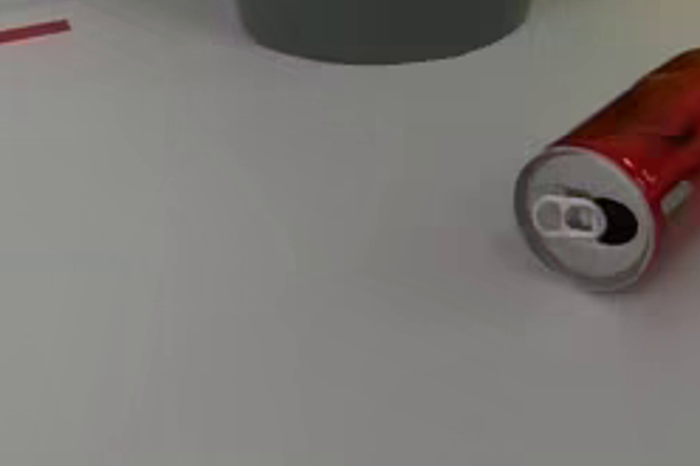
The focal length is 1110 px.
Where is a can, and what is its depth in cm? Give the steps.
Location: (608, 199)
Edges: (608, 107), (696, 227)
Size in pixels = sqrt((696 - 608)**2 + (227 - 107)**2) = 149 px
Physical size ~ 5.0 cm
Distance = focal length * physical size / size in pixels = 1110 * 5.0 / 149 = 37.2 cm
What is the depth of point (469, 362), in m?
0.351
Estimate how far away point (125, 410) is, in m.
0.342
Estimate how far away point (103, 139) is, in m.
0.495
